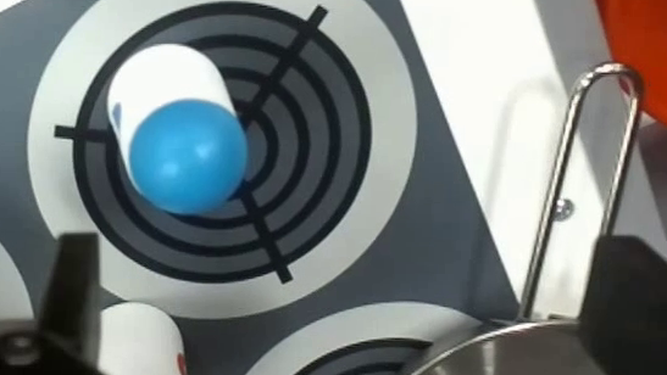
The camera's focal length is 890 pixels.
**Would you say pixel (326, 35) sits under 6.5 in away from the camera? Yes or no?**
No

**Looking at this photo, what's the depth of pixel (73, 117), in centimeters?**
25.2

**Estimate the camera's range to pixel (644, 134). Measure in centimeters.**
34.1

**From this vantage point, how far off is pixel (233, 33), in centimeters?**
25.4

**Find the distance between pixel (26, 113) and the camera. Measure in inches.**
9.8

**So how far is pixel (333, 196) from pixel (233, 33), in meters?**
0.062

